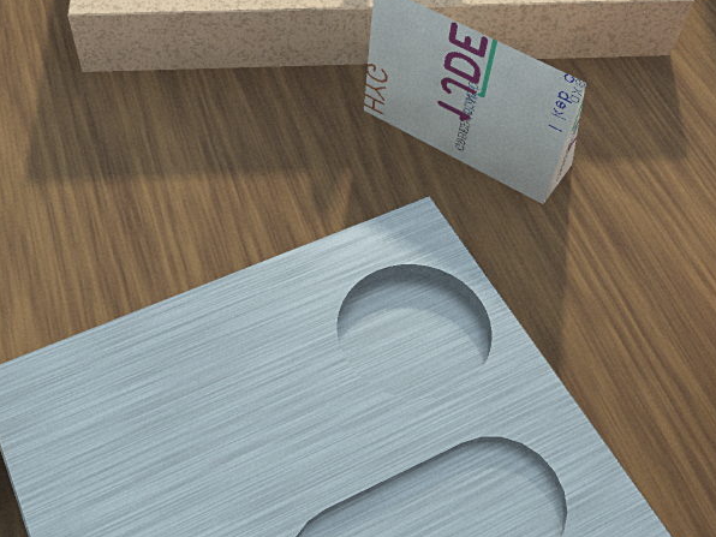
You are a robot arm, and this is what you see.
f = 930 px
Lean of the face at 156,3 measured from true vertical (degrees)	90
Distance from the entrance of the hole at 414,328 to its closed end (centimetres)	0.5
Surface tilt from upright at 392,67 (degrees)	0
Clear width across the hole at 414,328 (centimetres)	4.0
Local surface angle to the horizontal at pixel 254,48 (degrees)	90
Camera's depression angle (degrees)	56
